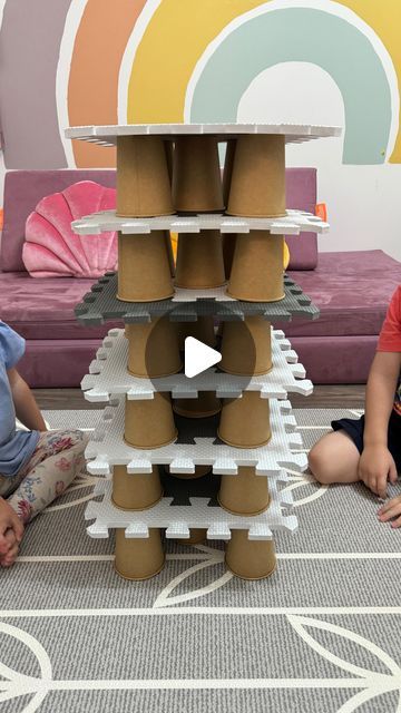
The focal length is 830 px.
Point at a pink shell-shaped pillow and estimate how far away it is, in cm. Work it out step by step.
Location: (60, 236)
Endpoints: (43, 276), (98, 184)
Span in the image = √((98 − 43)² + (276 − 184)²) = 107 px
Actual span ≈ 24.0 cm
Distance from the camera = focal length × actual span / span in the image = 830 × 24.0 / 107 = 186.2 cm
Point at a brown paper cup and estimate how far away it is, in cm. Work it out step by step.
Location: (258, 177)
Endpoints: (254, 216), (263, 136)
Span in the image = √((263 − 254)² + (216 − 136)²) = 81 px
Actual span ≈ 10.0 cm
Distance from the camera = focal length × actual span / span in the image = 830 × 10.0 / 81 = 102.5 cm
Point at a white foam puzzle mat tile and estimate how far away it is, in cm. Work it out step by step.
Location: (201, 129)
Endpoints: (65, 132), (339, 129)
Span in the image = √((339 − 65)² + (132 − 129)²) = 274 px
Actual span ≈ 32.8 cm
Distance from the camera = focal length × actual span / span in the image = 830 × 32.8 / 274 = 99.4 cm
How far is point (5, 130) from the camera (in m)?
2.05
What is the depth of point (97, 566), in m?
1.17
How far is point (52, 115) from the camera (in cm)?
202.9
